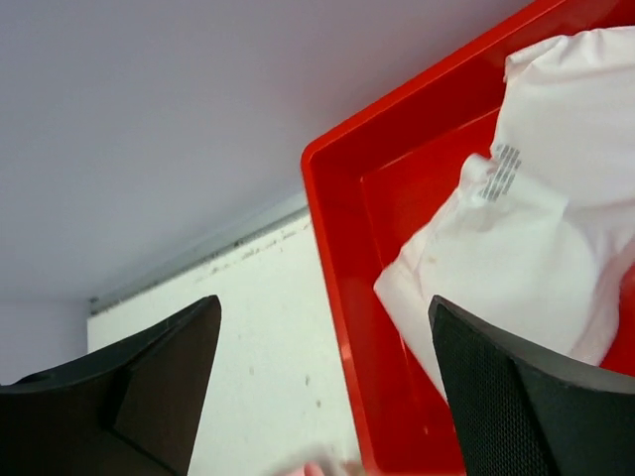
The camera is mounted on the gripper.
which of the spot at <141, 92> and the spot at <372, 170> does the camera see from farther away
Options: the spot at <372, 170> | the spot at <141, 92>
the spot at <372, 170>

which of the spot at <279, 90> and the spot at <290, 31> does the camera see from farther away
Options: the spot at <279, 90> | the spot at <290, 31>
the spot at <279, 90>

which of the spot at <38, 102> and the spot at <205, 168> does the camera see from farther away
Options: the spot at <205, 168> | the spot at <38, 102>
the spot at <205, 168>

